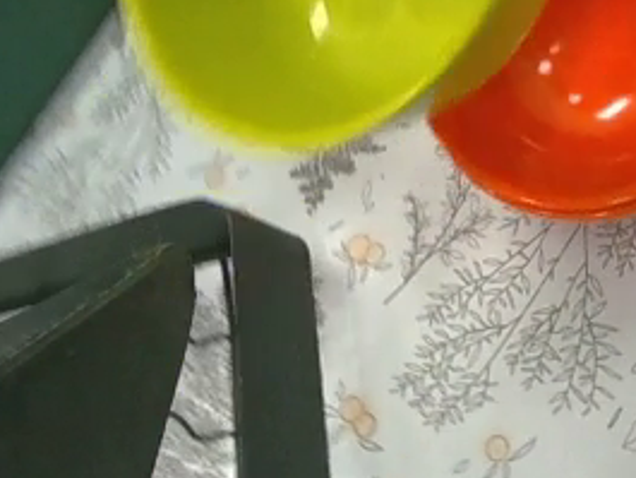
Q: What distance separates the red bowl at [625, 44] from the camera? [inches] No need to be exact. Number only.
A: 12
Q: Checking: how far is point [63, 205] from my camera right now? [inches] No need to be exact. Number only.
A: 18
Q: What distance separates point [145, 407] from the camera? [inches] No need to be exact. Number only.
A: 5
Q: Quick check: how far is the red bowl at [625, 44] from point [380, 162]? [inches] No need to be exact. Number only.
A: 4
